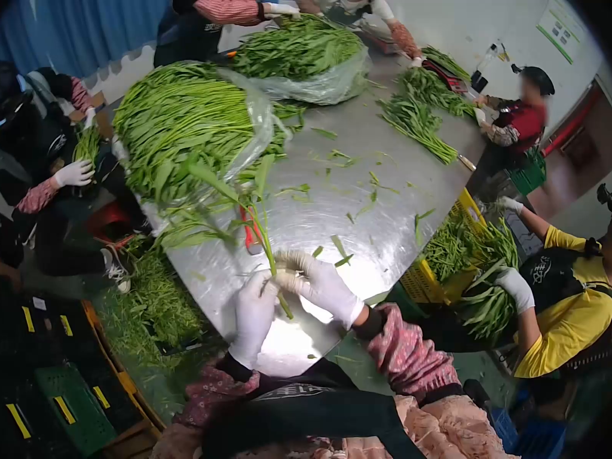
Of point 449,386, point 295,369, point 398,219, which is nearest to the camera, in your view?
point 449,386

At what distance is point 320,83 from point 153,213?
2.197ft

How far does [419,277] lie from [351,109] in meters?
0.767

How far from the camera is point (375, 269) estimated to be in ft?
1.944

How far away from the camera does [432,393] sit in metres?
0.246

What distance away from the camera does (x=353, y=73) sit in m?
0.739

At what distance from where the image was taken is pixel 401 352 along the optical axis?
31.2 cm

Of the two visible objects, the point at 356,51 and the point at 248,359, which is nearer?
the point at 248,359

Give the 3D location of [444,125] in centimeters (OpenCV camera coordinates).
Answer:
(101.3, -74.4, 137.0)

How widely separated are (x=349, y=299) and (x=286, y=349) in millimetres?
257

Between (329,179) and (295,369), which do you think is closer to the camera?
(295,369)

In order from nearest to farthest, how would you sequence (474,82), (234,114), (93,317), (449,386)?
(449,386)
(234,114)
(93,317)
(474,82)

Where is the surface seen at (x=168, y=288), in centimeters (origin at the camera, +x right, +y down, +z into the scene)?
(-66.3, 28.7, 97.3)

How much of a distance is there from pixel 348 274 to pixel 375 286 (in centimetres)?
7.9

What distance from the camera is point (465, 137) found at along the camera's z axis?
1.252 m

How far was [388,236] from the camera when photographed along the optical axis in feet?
2.082

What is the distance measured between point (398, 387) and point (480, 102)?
161.2cm

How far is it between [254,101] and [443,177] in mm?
704

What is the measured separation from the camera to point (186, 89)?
1.778 ft

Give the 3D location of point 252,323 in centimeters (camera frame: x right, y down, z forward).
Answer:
(-7.2, 13.1, 30.2)

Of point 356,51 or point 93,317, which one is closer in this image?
point 356,51

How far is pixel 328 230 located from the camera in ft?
2.018

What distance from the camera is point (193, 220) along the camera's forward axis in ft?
1.809
